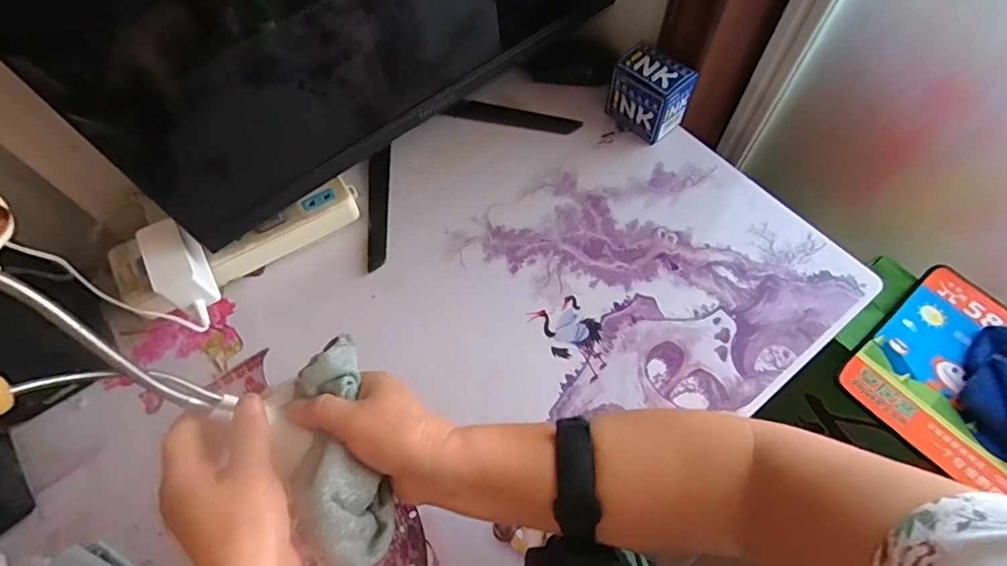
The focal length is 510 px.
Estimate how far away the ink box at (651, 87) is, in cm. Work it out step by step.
Edges: (665, 54), (623, 128)
True size ~ 9.4 cm
Size in pixels = sqrt((665 - 623)**2 + (128 - 54)**2) = 85 px
Depth = focal length * true size / size in pixels = 510 * 9.4 / 85 = 56.4 cm
